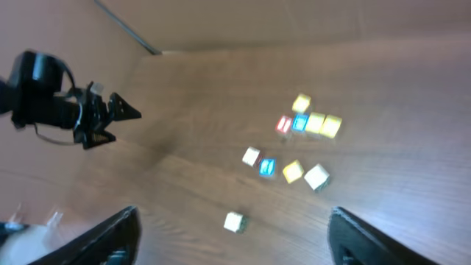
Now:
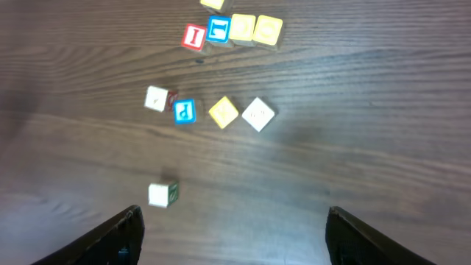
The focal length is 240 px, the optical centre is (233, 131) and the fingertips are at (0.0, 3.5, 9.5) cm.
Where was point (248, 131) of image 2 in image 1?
[306, 191]
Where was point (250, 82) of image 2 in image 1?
[314, 159]
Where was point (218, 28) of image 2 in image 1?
[299, 122]
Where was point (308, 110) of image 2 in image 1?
[353, 184]
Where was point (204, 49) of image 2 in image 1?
[287, 135]
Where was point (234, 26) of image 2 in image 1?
[310, 122]
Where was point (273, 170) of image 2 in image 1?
[319, 224]
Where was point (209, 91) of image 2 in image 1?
[285, 161]
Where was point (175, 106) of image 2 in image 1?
[261, 163]
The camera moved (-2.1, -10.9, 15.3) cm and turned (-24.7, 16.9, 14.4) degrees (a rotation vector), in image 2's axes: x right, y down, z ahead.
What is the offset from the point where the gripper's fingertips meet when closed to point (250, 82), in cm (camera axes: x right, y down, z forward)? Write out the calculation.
In image 1: (314, 159)
Lens distortion: small
Without the rotation = (314, 159) rotated by (24.7, -16.9, -14.4) degrees = (233, 42)
Parallax in y = 42 - 82 = -40 px
Pixels from centre = 42 - 131 = -89 px
Depth = (focal length * move down - pixels from centre * move ahead) / parallax = (240 * (-10.9) - (-89) * 15.3) / (-40) = (-2616 - (-1361.7)) / (-40) = -1254.3 / (-40) = 31.4 cm
Right of the camera = (x - centre x) * depth / focal length = (250 - 233) * 31.4 / 240 = 2.2 cm
Down from the camera = (y - centre y) * depth / focal length = (82 - 131) * 31.4 / 240 = -6.4 cm
From the fingertips = (right, down, depth) - fingertips = (2.2, -6.4, 31.4) - (0.0, 3.5, 9.5) = (2.2, -9.9, 21.9) cm
Between the fingers? no
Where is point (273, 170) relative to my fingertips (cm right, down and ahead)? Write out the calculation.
In image 1: (319, 224)
Lens distortion: small
Without the rotation = (319, 224) rotated by (24.7, -16.9, -14.4) degrees = (248, 101)
Parallax in y = 101 - 170 = -69 px
Pixels from centre = 101 - 131 = -30 px
Depth = (focal length * move down - pixels from centre * move ahead) / parallax = (240 * (-10.9) - (-30) * 15.3) / (-69) = (-2616 - (-459)) / (-69) = -2157 / (-69) = 31.3 cm
Right of the camera = (x - centre x) * depth / focal length = (273 - 233) * 31.3 / 240 = 5.2 cm
Down from the camera = (y - centre y) * depth / focal length = (170 - 131) * 31.3 / 240 = 5.1 cm
From the fingertips = (right, down, depth) - fingertips = (5.2, 5.1, 31.3) - (0.0, 3.5, 9.5) = (5.2, 1.6, 21.8) cm
Between the fingers? no
